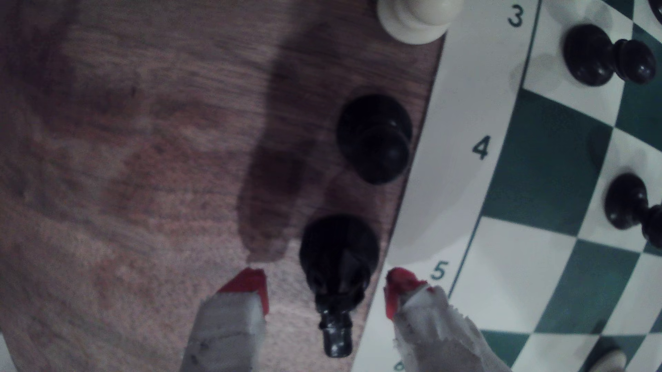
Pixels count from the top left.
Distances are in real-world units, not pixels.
Input: Measure how far the point at (41, 122) and the point at (545, 153) are from each other.
Output: Approximately 6.2 inches.
Input: distance from camera to the point at (383, 291)?
Output: 4.8 inches or so.
Input: Check: the point at (92, 153) nearer than 9 inches to camera? Answer yes or no.
Output: yes
Input: Nearer to camera: the point at (545, 153), or the point at (239, 323)?
Output: The point at (239, 323) is closest.
Input: distance camera the point at (184, 46)
Output: It's roughly 3.8 inches from the lens.
Input: I'd like the distance from the camera to the point at (321, 46).
Output: Maybe 3.9 inches.
Input: I need to know: is the point at (41, 122) over 2 inches from the camera? Answer yes or no.
Output: yes
Input: I need the actual distance from the point at (184, 46) to the point at (321, 46), not the on-screen one.
Output: It's about 1.4 inches.
